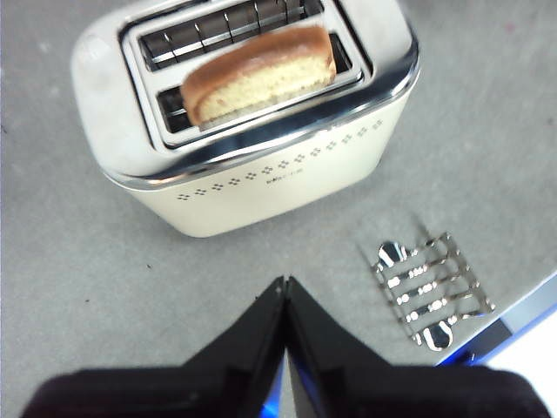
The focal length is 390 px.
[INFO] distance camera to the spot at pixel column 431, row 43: 19.5 in
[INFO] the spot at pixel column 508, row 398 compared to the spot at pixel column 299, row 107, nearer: the spot at pixel column 508, row 398
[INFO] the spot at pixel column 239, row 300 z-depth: 16.4 in
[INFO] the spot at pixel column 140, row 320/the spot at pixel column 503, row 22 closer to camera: the spot at pixel column 140, row 320
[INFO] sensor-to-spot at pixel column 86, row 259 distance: 17.3 in
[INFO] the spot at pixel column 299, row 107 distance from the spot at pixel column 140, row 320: 11.3 in
